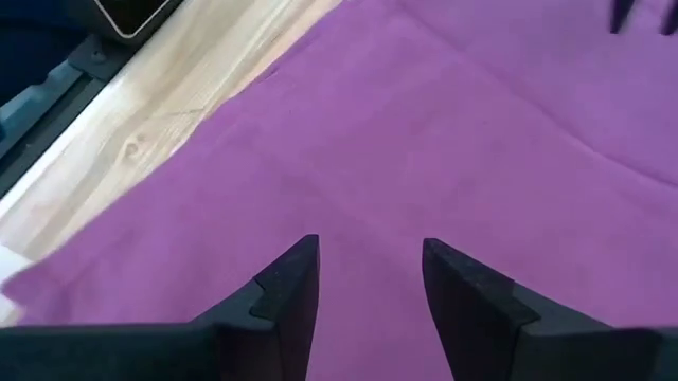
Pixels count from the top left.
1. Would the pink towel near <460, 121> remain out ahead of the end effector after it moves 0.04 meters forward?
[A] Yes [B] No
A
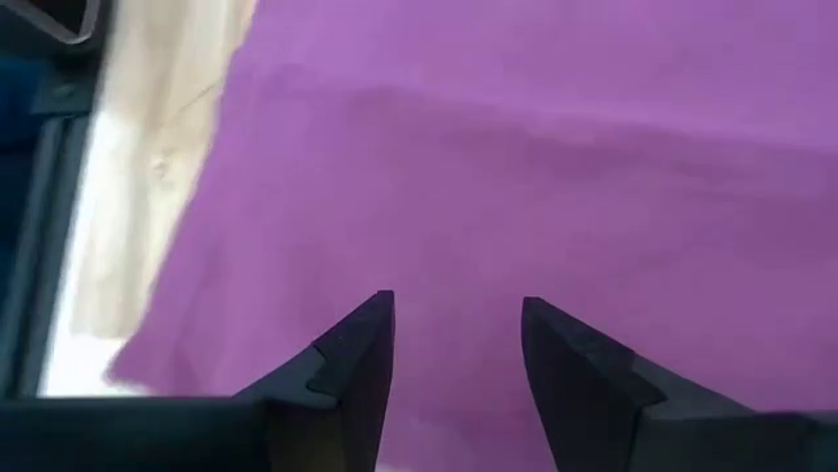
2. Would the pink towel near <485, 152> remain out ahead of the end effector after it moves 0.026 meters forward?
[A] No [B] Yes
B
